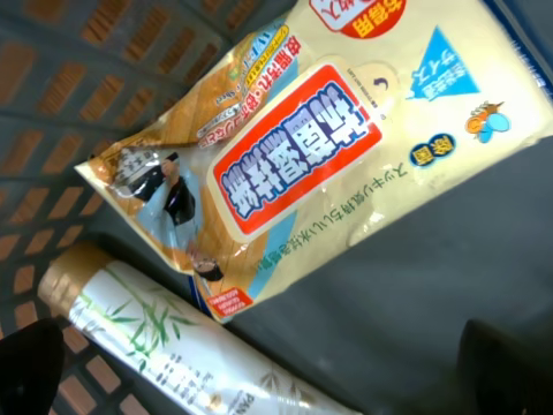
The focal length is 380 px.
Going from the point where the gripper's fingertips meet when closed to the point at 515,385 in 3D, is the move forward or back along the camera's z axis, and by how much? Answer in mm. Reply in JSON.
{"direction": "back", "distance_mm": 19}

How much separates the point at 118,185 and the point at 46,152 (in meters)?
0.038

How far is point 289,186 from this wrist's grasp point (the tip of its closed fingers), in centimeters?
10.3

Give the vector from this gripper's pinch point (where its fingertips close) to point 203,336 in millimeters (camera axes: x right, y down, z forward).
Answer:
(-38, 44, 130)

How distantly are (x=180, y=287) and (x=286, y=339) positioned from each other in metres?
0.079

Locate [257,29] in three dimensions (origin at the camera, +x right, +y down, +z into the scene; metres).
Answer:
(-0.011, -0.097, 0.204)

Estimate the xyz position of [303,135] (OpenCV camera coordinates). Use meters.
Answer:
(0.013, -0.034, 0.179)

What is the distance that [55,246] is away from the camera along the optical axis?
235 millimetres

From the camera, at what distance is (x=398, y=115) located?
171 millimetres

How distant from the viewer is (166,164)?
19.6 cm

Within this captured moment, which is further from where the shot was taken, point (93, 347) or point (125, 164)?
point (93, 347)

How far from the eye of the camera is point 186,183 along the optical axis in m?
0.211

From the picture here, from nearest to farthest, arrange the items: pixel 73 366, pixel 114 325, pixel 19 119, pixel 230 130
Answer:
pixel 19 119 → pixel 230 130 → pixel 114 325 → pixel 73 366

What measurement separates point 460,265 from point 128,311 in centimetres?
19.1

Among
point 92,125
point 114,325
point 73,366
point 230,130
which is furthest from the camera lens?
point 73,366

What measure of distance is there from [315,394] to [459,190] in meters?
0.144

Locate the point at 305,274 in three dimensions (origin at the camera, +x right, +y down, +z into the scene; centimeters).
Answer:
(1.6, 3.8, 21.4)

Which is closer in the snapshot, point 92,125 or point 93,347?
point 92,125

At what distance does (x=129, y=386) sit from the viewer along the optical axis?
10.05 inches

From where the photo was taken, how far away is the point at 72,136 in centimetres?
17.2

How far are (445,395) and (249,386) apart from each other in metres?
0.112

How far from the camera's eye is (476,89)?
16.8 cm

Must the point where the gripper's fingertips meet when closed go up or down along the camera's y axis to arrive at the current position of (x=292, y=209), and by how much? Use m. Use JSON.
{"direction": "up", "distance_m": 0.033}

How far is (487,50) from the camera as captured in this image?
0.539ft

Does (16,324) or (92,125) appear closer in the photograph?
(92,125)

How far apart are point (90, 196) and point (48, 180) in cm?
3.9

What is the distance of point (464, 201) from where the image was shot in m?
0.199
